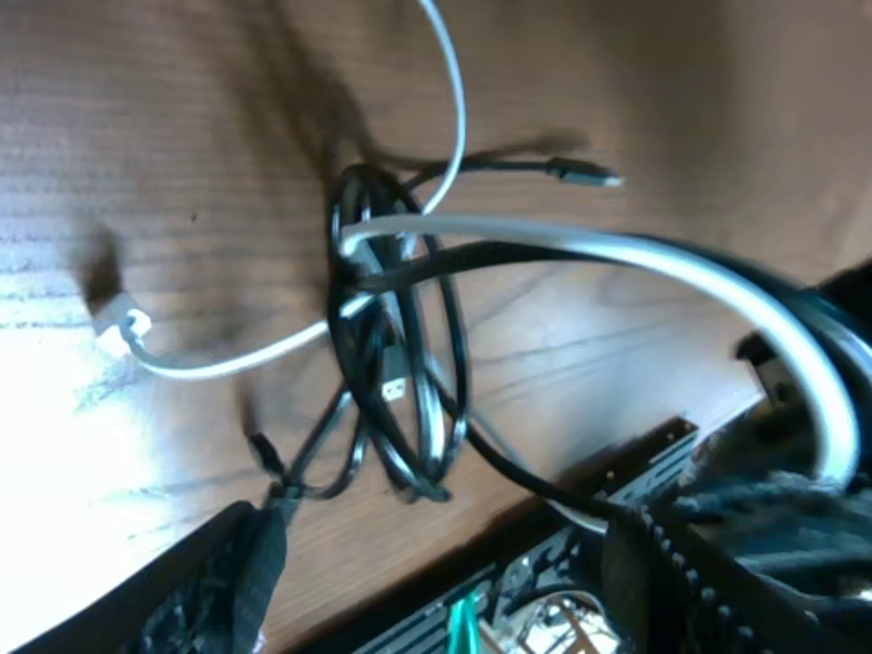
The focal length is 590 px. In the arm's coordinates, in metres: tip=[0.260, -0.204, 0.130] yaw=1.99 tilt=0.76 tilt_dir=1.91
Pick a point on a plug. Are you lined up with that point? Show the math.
Plug: pixel (118, 311)
Spot straight below the gripper: (133, 271)
Gap right in the image: about -0.008 m
Gap up in the image: about -0.012 m
Image right, in the arm's axes = (cos(yaw), sin(yaw)) = (cos(1.99), sin(1.99)) = (-0.407, 0.913)
Image up, in the arm's axes = (-sin(yaw), cos(yaw)) = (-0.913, -0.407)
Move = gap right * image right + gap up * image up = -0.008 * (-0.407, 0.913) + (-0.012) * (-0.913, -0.407) = (0.014, -0.002) m
Target = tip + move = (0.260, -0.204) + (0.014, -0.002) = (0.274, -0.206) m
Length of the move = sqrt(0.014^2 + (-0.002)^2) = 0.014 m
Lined up (within 0.02 m)? 0.014 < 0.02, so yes
